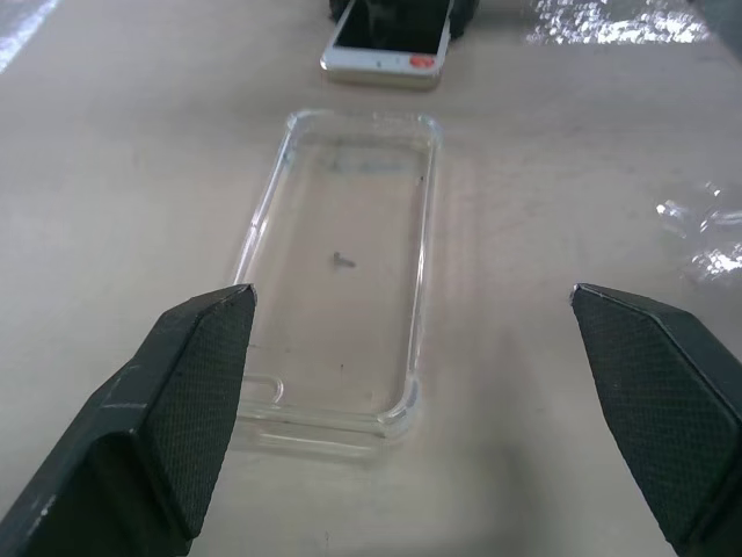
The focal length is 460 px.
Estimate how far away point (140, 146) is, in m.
0.184
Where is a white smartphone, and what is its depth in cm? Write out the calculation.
Position in the image: (383, 45)
Opposite edges: (333, 34), (446, 45)
Apparent span = √((446 − 333)² + (45 − 34)²) = 114 px
Physical span ≈ 5.4 cm
Depth = focal length × physical span ÷ apparent span = 460 × 5.4 ÷ 114 = 21.8 cm
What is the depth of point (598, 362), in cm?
8.9
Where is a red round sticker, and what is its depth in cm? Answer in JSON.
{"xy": [415, 60], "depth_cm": 20.7}
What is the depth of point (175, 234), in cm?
15.7
